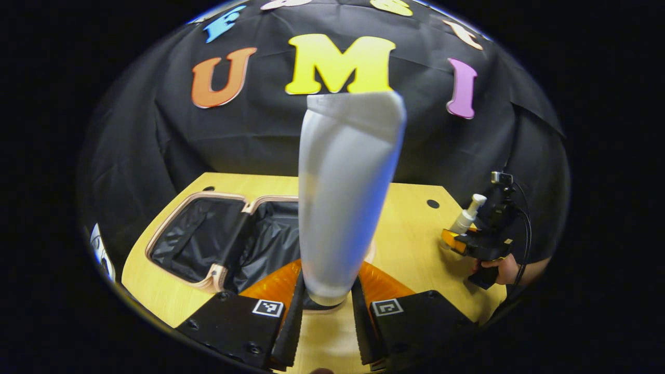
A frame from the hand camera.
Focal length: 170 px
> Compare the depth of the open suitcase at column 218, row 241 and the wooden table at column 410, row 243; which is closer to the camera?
The open suitcase.
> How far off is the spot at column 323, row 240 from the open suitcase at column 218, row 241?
About 32.4 cm.
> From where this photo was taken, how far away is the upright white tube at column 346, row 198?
About 6.1 cm.
